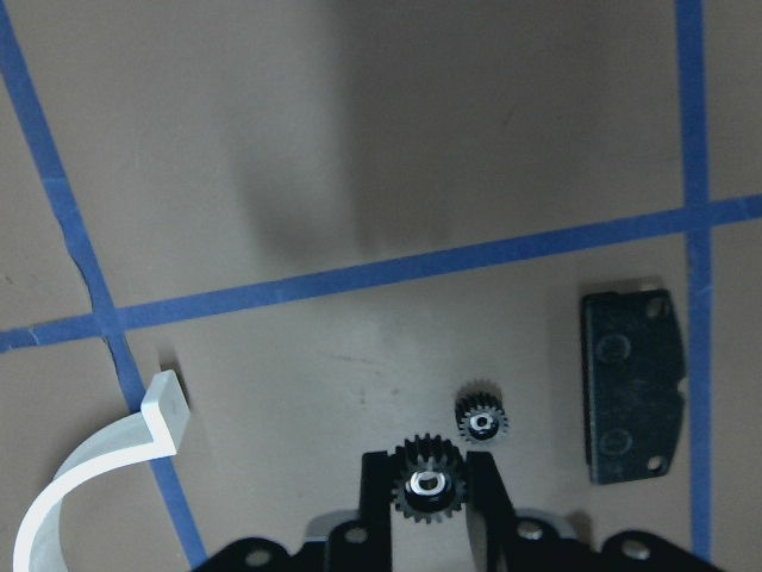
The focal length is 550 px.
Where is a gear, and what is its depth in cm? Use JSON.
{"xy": [430, 470], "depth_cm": 15.3}
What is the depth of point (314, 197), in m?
0.212
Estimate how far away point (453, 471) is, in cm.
15.3
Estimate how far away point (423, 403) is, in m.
0.243
